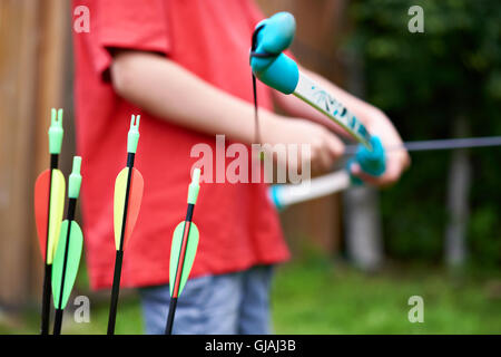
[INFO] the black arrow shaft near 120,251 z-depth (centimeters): 62.2
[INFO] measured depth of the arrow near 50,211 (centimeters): 62.6
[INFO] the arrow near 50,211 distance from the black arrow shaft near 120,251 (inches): 2.3
